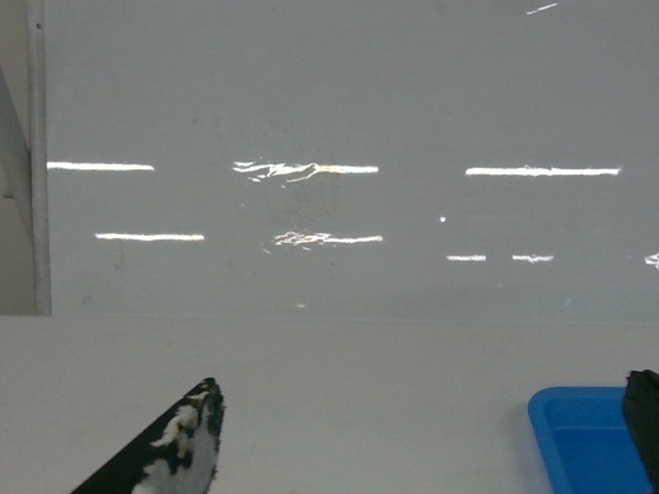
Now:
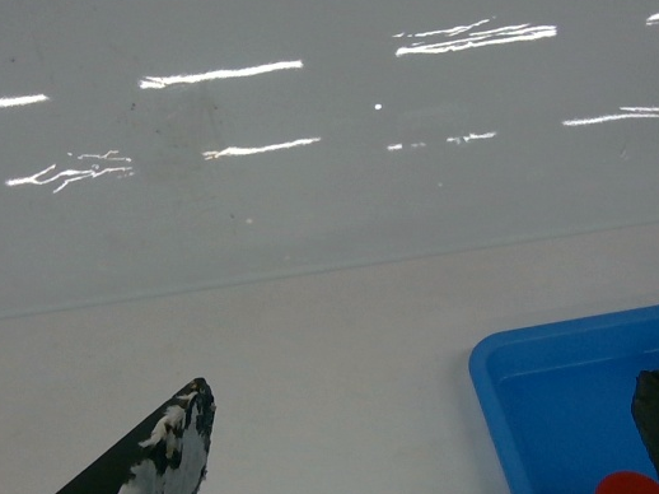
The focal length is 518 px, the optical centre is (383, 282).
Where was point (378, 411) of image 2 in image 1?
[443, 437]
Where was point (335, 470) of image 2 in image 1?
[402, 477]
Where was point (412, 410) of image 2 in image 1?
[473, 441]
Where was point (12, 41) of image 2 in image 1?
[201, 107]
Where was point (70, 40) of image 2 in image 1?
[243, 111]
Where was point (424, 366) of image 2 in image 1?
[486, 408]
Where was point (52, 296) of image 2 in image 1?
[174, 307]
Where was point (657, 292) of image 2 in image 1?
out of view
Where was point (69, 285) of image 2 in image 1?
[189, 300]
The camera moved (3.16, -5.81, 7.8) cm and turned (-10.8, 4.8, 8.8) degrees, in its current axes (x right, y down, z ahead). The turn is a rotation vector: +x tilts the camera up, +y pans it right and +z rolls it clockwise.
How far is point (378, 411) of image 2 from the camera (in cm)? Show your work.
Match in image 1: (443, 437)
Lens distortion: small
With the camera's turn undone = (443, 437) rotated by (10.8, -4.8, -8.8) degrees = (413, 328)
Parallax in y = 328 - 411 = -83 px
Pixels from centre = 328 - 282 = 46 px
Depth = (focal length × move down - pixels from centre × move ahead) / parallax = (518 × (-5.81) - 46 × 7.8) / (-83) = (-3009.58 - 358.8) / (-83) = -3368.38 / (-83) = 40.6 cm
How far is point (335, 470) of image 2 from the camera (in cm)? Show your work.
Match in image 1: (402, 477)
Lens distortion: small
With the camera's turn undone = (402, 477) rotated by (10.8, -4.8, -8.8) degrees = (380, 370)
Parallax in y = 370 - 470 = -100 px
Pixels from centre = 370 - 282 = 88 px
Depth = (focal length × move down - pixels from centre × move ahead) / parallax = (518 × (-5.81) - 88 × 7.8) / (-100) = (-3009.58 - 686.4) / (-100) = -3695.98 / (-100) = 37.0 cm
